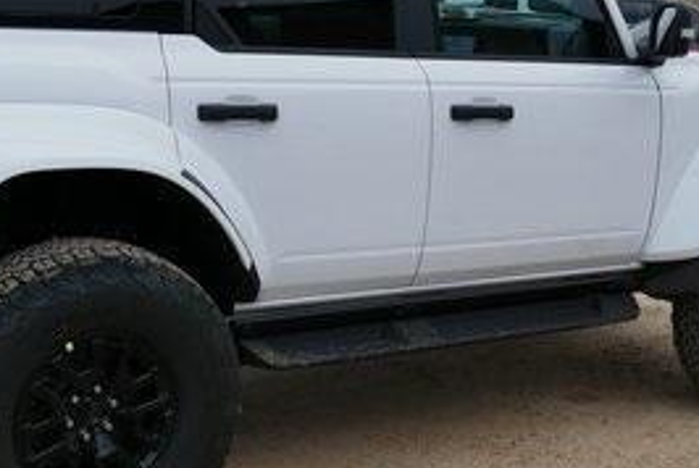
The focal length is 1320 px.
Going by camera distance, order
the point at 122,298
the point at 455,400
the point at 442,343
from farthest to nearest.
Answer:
the point at 455,400 > the point at 442,343 > the point at 122,298

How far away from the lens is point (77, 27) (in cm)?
365

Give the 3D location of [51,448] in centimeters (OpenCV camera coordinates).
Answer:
(-81, 58, 356)

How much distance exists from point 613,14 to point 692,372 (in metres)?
1.44

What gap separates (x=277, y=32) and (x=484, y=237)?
104 cm

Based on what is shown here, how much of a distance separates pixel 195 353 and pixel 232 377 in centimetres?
15

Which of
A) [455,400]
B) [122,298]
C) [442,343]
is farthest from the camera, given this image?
[455,400]

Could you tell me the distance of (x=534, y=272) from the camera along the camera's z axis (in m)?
4.78

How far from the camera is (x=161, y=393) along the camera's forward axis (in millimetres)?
3723

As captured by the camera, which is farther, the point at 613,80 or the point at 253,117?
the point at 613,80

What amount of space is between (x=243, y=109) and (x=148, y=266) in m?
0.55

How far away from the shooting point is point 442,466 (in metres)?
4.63

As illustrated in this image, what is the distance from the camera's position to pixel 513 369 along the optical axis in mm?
5891

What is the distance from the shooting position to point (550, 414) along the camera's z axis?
528 cm

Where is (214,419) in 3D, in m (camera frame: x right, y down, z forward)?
(-0.39, 0.53, 3.78)

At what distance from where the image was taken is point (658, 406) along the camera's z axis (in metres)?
5.44

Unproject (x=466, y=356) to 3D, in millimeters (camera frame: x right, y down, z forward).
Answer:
(528, 556, 6050)

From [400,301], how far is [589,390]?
5.01 ft

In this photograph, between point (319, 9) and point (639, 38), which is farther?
point (639, 38)

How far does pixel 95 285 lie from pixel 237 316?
0.72 metres

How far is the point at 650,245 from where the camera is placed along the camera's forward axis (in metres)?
5.01

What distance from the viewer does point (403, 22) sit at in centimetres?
435

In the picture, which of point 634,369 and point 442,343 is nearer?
point 442,343
